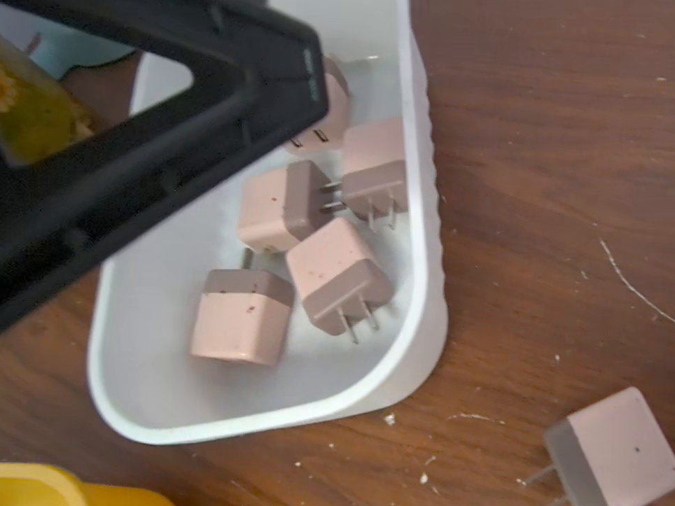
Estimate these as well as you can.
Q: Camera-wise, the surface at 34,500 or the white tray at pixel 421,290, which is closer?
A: It's the white tray at pixel 421,290.
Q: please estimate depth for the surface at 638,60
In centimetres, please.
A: Close to 27.3 cm.
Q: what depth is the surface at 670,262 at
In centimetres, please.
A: 20.9 cm or so.
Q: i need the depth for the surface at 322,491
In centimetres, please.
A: It's roughly 24.6 cm from the lens.
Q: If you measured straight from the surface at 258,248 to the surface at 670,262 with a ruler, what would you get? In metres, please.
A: The distance is about 0.235 m.
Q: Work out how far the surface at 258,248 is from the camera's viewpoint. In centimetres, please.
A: Depth: 31.0 cm.
